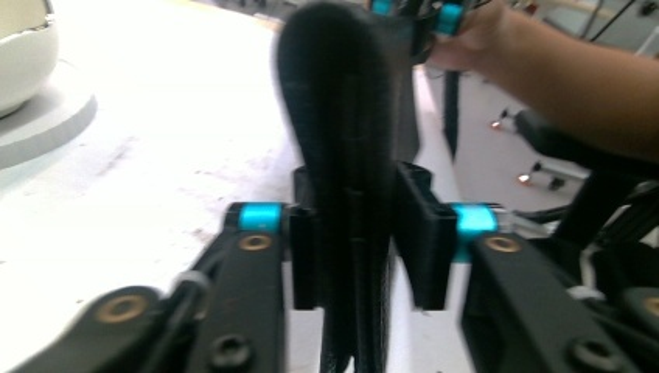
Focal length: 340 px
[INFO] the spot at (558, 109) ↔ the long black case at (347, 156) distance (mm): 361
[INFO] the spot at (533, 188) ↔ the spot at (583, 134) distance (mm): 1576
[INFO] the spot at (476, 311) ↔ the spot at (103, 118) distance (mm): 293
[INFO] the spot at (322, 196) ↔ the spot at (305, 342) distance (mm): 111
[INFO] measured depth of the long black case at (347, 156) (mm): 80
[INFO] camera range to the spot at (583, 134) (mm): 351
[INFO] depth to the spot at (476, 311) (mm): 73
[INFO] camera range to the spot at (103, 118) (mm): 262
